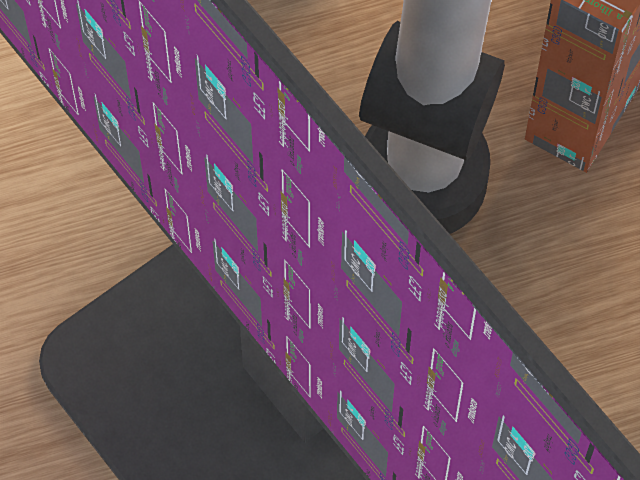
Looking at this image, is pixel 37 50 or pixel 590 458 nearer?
pixel 590 458

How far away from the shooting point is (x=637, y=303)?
1.374 metres

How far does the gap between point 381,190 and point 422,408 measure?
167 millimetres

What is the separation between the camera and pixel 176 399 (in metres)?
1.341

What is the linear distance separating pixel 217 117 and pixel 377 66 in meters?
0.261

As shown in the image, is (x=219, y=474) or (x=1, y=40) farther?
(x=1, y=40)

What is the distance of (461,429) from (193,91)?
179 mm

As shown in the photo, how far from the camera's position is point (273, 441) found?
1332 mm

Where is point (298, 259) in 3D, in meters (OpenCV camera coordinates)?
(-0.009, 0.008, 1.051)

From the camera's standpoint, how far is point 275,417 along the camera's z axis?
4.387 feet

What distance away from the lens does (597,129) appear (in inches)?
53.11

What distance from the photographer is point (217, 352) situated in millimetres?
1351

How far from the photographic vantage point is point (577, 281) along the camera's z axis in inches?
54.27

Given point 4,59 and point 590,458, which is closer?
point 590,458

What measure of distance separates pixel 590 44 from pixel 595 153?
0.134m

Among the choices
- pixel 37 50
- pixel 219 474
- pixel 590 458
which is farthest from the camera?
pixel 219 474

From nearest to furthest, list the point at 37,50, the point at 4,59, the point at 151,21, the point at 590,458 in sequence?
the point at 590,458
the point at 151,21
the point at 37,50
the point at 4,59

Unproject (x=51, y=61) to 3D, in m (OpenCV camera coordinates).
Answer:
(-0.134, -0.089, 1.232)

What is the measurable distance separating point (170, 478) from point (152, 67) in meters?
0.331

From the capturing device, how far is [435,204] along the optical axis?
135.8cm

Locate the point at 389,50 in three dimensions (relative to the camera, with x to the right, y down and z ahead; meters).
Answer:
(0.036, -0.097, 1.270)

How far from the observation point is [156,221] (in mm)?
1257

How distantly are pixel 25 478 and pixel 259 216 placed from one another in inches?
13.10
